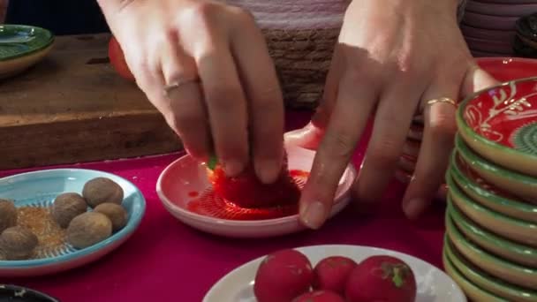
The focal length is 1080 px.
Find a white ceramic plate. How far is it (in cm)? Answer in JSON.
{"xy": [199, 182], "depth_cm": 66.3}
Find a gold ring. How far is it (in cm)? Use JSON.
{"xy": [177, 85], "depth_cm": 55.1}
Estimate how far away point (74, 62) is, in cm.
82.6
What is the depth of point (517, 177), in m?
0.479
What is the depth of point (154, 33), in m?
0.571
